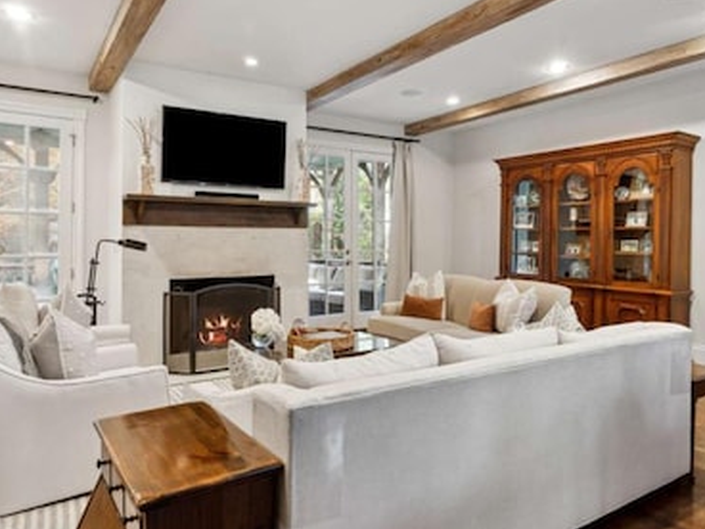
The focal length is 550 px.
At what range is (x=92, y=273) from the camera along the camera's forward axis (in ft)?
14.8

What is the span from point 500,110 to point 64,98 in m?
4.32

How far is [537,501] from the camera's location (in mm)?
2021

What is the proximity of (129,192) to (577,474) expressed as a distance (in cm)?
403

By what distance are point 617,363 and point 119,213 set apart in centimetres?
405

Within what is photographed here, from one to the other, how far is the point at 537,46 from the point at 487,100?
5.52 feet

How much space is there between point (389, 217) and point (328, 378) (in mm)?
5443

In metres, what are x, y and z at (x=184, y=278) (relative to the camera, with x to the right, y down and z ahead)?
(-1.49, 0.12, 4.98)

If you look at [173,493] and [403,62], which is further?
[403,62]

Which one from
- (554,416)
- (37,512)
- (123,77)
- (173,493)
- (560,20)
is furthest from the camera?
(123,77)

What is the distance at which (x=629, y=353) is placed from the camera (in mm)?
2337

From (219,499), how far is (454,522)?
81cm

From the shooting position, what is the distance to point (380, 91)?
5.63 m

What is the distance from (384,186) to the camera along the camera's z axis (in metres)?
7.06

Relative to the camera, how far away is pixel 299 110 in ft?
18.1

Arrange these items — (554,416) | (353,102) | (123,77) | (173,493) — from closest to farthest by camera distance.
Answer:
(173,493) → (554,416) → (123,77) → (353,102)

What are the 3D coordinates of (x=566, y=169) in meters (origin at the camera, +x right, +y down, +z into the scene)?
(2.27, -1.01, 5.64)

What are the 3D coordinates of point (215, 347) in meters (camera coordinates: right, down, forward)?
(-1.24, 0.76, 5.10)

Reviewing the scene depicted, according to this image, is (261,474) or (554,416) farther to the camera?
(554,416)

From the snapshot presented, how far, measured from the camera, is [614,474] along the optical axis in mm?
2305

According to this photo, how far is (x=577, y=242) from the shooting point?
570 cm

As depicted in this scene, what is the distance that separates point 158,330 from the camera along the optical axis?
4861 mm
